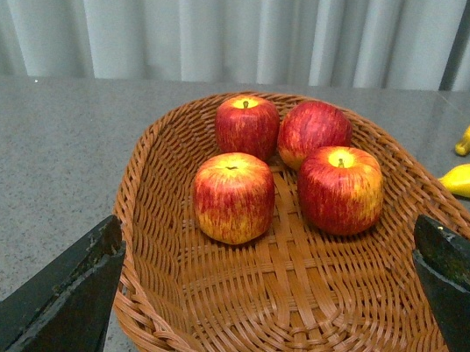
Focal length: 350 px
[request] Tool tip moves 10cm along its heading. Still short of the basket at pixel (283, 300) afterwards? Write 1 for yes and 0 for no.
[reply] 0
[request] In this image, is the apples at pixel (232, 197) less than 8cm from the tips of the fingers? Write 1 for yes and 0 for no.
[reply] 0
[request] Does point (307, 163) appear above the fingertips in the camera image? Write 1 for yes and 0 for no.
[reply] 1
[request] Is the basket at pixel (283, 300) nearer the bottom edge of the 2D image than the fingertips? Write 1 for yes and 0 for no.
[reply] 1
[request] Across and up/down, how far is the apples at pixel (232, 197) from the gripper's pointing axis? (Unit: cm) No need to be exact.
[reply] 1 to the left, 9 down
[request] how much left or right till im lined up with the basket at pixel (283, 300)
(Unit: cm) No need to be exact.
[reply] 3 to the right
